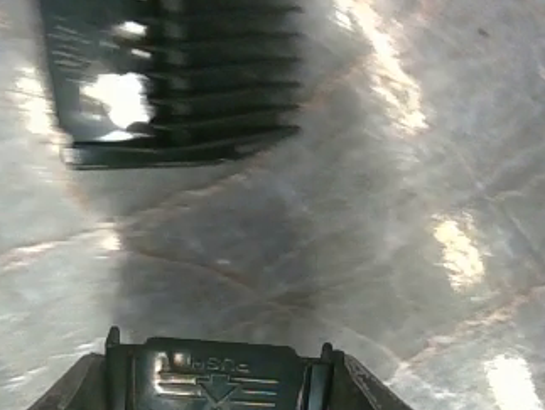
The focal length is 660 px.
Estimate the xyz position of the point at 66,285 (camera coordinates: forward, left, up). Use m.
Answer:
(0.156, 0.050, -0.020)

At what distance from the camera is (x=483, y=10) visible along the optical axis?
0.138 m

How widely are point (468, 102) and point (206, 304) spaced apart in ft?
0.243

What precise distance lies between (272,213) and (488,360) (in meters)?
0.067

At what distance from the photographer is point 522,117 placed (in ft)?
0.477

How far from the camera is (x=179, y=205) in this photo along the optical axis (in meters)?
0.150

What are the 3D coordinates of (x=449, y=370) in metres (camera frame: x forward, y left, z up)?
(0.166, -0.045, -0.042)

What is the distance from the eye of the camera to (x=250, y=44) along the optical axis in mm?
134

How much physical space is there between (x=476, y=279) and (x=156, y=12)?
9.3cm

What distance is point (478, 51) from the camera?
0.141 metres

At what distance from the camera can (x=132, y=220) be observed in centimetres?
15.1

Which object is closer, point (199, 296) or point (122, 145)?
point (122, 145)

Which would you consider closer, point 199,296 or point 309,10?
point 309,10

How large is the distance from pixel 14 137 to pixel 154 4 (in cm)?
4.4

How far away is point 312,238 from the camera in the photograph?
0.503 feet

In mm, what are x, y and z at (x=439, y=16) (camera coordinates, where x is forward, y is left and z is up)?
(138, -33, 37)

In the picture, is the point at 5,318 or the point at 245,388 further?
the point at 5,318

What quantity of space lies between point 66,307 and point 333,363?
0.218 feet

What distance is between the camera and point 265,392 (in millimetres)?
138

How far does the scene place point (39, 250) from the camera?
0.152m

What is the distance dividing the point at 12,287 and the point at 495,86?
11.8 cm
